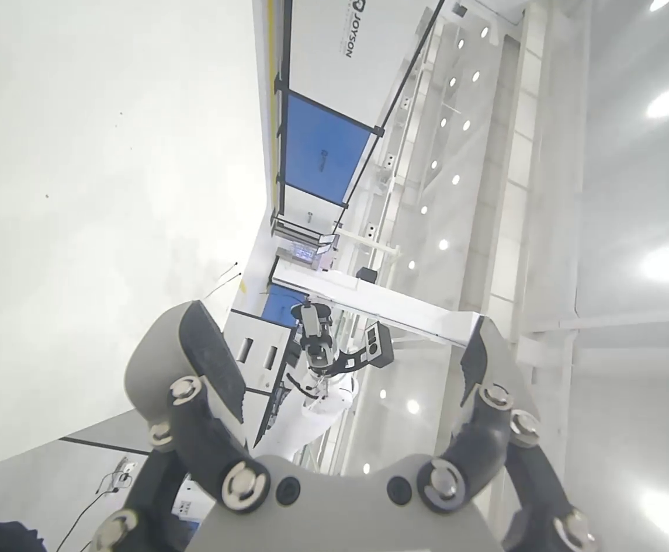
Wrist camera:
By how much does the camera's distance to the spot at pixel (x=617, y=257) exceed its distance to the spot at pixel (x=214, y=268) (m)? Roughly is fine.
2.6 metres

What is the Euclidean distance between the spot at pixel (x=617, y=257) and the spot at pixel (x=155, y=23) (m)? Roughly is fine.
4.7 metres

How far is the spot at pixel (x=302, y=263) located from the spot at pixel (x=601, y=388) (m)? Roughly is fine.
4.5 metres

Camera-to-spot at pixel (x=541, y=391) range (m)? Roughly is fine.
3.3 metres

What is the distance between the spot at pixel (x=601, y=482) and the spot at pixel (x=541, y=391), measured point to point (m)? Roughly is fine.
1.1 metres

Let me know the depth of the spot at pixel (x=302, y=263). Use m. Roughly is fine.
5.0 metres

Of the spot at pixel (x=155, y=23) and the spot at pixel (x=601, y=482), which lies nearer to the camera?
the spot at pixel (x=155, y=23)

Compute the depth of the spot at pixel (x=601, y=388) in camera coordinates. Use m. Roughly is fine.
2.7 metres

